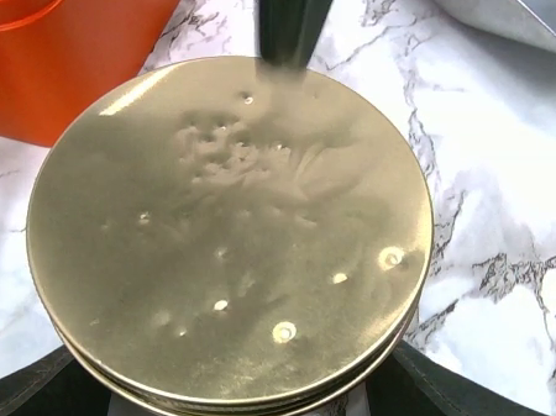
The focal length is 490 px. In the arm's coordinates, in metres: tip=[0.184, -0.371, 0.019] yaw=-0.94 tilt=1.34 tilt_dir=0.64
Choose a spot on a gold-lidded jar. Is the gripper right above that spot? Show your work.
Gold-lidded jar: at (230, 231)
Spot straight below the gripper: (244, 335)
Error right in the image ~ 0.001 m
Error up in the image ~ -0.002 m
Image right, in the arm's axes = (cos(yaw), sin(yaw)) = (cos(-0.94), sin(-0.94)) = (0.590, -0.808)
Image up, in the arm's axes = (-sin(yaw), cos(yaw)) = (0.808, 0.590)
Move = error right * image right + error up * image up = 0.001 * (0.590, -0.808) + (-0.002) * (0.808, 0.590) = (-0.001, -0.002) m
New position = tip + move = (0.184, -0.371) + (-0.001, -0.002) = (0.183, -0.373) m
Distance to move = sqrt((-0.001)**2 + (-0.002)**2) = 0.002 m
Lined up (within 0.02 m)? 0.002 < 0.02, so yes
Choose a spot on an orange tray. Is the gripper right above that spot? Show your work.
Orange tray: at (8, 56)
Spot straight below the gripper: (244, 335)
Error right in the image ~ -0.072 m
Error up in the image ~ 0.077 m
Image right, in the arm's axes = (cos(yaw), sin(yaw)) = (cos(-0.94), sin(-0.94)) = (0.590, -0.808)
Image up, in the arm's axes = (-sin(yaw), cos(yaw)) = (0.808, 0.590)
Move = error right * image right + error up * image up = -0.072 * (0.590, -0.808) + 0.077 * (0.808, 0.590) = (0.020, 0.104) m
New position = tip + move = (0.184, -0.371) + (0.020, 0.104) = (0.204, -0.267) m
Distance to move = sqrt(0.020**2 + 0.104**2) = 0.106 m
Lined up (within 0.02 m)? 0.106 >= 0.02, so no
